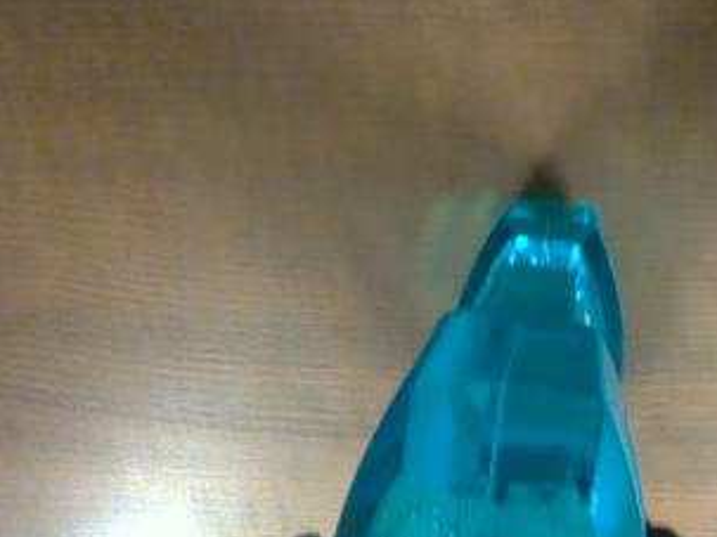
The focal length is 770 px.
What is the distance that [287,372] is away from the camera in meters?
0.226

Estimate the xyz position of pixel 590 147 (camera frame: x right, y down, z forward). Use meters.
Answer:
(0.059, -0.031, 0.189)

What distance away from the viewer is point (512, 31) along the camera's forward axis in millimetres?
187

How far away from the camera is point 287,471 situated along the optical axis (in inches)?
9.26

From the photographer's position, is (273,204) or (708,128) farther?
(273,204)

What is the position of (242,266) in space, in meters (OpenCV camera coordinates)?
(-0.031, 0.000, 0.221)

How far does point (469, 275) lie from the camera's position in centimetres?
20.3

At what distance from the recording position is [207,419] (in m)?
0.237

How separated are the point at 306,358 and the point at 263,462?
3.7 cm

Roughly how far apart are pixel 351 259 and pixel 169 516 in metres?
0.105

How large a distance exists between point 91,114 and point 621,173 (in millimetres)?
140

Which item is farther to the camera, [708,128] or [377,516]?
[708,128]

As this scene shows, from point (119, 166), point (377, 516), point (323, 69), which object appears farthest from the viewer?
point (119, 166)

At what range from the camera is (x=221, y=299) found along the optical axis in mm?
225

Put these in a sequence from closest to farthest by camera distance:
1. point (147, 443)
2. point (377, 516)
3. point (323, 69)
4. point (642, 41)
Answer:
point (377, 516) → point (642, 41) → point (323, 69) → point (147, 443)

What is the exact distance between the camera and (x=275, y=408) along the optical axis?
230mm

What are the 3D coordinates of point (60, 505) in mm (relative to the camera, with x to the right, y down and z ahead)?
(-92, 75, 258)

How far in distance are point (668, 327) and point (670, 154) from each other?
0.046 metres

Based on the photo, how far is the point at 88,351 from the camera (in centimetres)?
24.0

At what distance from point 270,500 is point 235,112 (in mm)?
115

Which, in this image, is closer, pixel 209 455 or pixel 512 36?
pixel 512 36

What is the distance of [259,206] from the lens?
8.48 inches
